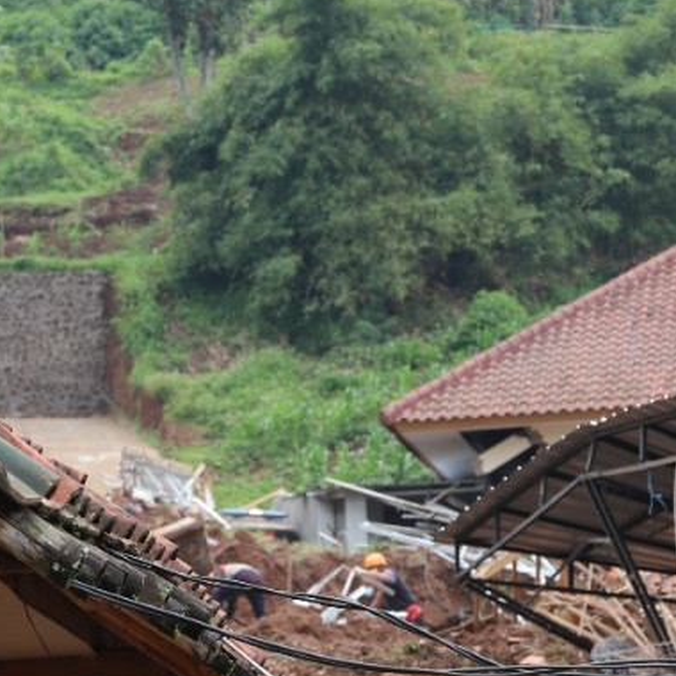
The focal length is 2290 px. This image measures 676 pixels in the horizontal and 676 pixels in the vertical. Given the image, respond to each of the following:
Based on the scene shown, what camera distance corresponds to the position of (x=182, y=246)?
52.0 metres

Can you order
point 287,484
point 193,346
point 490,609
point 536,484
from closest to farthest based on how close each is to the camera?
point 536,484 < point 490,609 < point 287,484 < point 193,346

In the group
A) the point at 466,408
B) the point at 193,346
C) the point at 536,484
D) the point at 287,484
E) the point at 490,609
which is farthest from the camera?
the point at 193,346

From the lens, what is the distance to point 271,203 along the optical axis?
50881mm

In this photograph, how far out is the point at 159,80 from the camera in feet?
225

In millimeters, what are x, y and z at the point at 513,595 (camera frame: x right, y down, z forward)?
(2000, 2936, 26054)

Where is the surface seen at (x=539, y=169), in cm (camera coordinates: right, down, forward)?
(466, -388, 5294)

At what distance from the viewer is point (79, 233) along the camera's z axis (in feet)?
186

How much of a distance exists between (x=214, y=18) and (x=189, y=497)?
26.0 meters

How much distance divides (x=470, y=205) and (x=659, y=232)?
5.62 meters

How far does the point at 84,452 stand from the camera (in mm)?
46587

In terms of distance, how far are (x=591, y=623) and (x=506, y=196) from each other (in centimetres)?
2719

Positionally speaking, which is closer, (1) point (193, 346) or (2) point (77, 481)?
(2) point (77, 481)

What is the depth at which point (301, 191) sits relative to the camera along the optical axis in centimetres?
5002

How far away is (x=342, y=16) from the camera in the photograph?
164 ft

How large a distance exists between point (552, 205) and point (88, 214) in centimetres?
1213

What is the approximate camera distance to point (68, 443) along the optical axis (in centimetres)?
4821

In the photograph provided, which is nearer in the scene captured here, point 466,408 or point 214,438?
point 466,408

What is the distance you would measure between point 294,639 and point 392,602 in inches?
104

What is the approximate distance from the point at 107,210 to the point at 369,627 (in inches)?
1276

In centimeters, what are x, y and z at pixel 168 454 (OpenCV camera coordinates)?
(-343, 236, 4642)

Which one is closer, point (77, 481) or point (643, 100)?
point (77, 481)

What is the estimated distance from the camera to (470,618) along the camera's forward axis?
27136 millimetres
